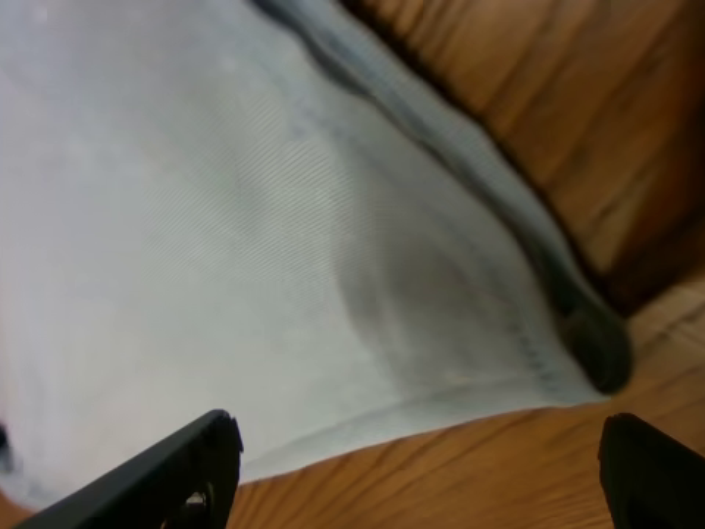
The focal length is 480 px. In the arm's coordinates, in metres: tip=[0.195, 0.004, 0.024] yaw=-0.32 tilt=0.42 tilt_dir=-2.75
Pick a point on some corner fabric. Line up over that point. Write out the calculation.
Corner fabric: at (257, 243)
Spot straight below the gripper: (462, 321)
Gap right in the picture: about -0.058 m
Gap up in the picture: about 0.008 m
Picture right, in the arm's axes = (cos(yaw), sin(yaw)) = (cos(-0.32), sin(-0.32)) = (0.949, -0.315)
Picture up, in the arm's axes = (-sin(yaw), cos(yaw)) = (0.315, 0.949)
Move = gap right * picture right + gap up * picture up = -0.058 * (0.949, -0.315) + 0.008 * (0.315, 0.949) = (-0.053, 0.026) m
New position = tip + move = (0.195, 0.004) + (-0.053, 0.026) = (0.142, 0.030) m
Length of the move = sqrt((-0.053)^2 + 0.026^2) = 0.059 m
Lined up before the move (within 0.02 m)? 0.059 >= 0.02, so no
